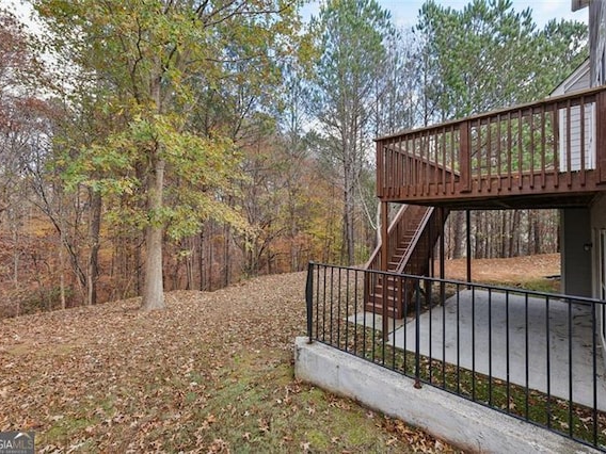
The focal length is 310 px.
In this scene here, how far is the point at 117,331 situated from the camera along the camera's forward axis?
5.92 meters

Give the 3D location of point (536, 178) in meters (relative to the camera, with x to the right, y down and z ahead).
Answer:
(2.70, -0.56, 3.53)

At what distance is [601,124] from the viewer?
9.91 ft

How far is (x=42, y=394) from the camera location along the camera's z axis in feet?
12.3

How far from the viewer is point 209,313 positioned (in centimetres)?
707

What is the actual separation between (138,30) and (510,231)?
17663 mm

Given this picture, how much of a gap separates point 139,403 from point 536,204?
23.4 ft

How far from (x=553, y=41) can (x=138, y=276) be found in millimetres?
18140

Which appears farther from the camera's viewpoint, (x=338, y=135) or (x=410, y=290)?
(x=338, y=135)

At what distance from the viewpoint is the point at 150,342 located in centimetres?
531

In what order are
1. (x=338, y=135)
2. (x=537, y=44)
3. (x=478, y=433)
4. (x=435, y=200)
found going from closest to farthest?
(x=478, y=433)
(x=435, y=200)
(x=537, y=44)
(x=338, y=135)

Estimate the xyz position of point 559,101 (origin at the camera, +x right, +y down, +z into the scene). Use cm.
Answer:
(276, -135, 327)

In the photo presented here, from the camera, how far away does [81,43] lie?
709 cm

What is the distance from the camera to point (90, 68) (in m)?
7.62

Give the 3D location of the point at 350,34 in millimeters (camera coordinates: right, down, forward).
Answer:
(1807, -7299, 11685)

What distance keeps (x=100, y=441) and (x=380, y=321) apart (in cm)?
452

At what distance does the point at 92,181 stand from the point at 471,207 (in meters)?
7.68

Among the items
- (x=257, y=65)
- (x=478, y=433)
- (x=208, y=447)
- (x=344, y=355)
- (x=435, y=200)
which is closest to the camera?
(x=478, y=433)

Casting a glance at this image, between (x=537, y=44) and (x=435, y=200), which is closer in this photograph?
(x=435, y=200)

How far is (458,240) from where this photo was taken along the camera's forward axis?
52.7 ft

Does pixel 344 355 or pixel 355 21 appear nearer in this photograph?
pixel 344 355

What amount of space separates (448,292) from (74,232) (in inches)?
477

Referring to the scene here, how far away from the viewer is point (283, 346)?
483 centimetres
